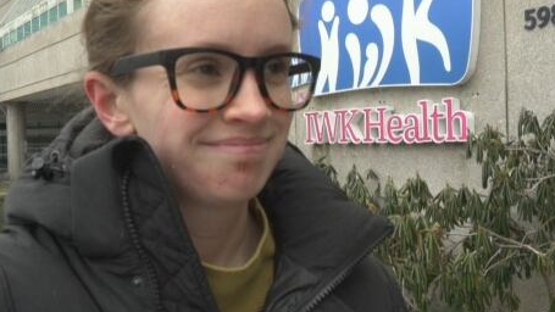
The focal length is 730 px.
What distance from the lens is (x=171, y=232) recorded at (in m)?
1.38

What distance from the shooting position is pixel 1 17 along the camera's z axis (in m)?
36.7

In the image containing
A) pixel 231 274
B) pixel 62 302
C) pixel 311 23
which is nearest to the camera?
pixel 62 302

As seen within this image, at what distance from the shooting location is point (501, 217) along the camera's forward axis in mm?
4427

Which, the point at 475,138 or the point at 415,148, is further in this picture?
the point at 415,148

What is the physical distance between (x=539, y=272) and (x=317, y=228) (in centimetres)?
278

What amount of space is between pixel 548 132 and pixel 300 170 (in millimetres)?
3155

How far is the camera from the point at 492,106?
18.0ft

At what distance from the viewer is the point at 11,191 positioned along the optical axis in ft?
4.72

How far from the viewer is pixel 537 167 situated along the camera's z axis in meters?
4.50

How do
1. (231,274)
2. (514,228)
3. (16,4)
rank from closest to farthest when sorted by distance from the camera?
(231,274) < (514,228) < (16,4)

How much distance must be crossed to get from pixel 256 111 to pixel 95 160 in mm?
304

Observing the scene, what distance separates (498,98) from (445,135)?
21.9 inches

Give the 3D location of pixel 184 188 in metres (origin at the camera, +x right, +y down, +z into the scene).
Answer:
(-0.18, 0.06, 1.43)

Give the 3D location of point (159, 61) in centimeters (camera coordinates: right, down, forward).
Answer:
(-21, -17, 135)

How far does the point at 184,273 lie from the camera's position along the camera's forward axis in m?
1.39

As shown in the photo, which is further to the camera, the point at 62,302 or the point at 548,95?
the point at 548,95

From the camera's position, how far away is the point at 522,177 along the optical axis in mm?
4436

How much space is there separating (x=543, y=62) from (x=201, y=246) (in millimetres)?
4190

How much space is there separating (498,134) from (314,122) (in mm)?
2979

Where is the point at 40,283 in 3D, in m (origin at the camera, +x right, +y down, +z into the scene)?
(-0.40, 0.22, 1.28)

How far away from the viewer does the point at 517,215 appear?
15.6ft
